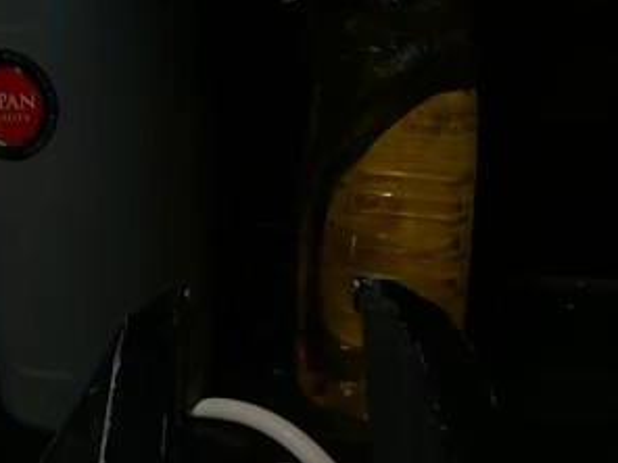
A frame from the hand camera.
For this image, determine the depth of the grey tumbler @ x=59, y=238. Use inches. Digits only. 14.9
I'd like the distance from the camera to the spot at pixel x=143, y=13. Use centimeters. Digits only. 35.9
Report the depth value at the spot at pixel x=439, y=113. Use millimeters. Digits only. 411
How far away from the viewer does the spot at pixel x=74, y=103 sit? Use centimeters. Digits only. 35.9
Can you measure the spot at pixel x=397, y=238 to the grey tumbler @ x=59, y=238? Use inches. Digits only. 6.6
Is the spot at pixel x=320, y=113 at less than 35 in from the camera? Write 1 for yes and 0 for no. 1
